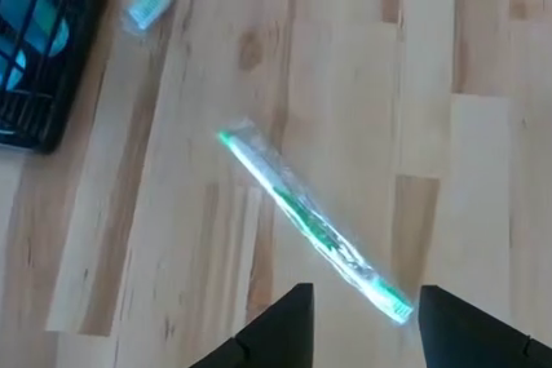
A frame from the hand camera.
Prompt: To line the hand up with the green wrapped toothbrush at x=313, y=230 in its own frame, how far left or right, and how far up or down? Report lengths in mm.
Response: 19 millimeters left / 38 millimeters down

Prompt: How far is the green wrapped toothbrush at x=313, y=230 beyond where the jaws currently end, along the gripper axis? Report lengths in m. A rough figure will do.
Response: 0.17 meters

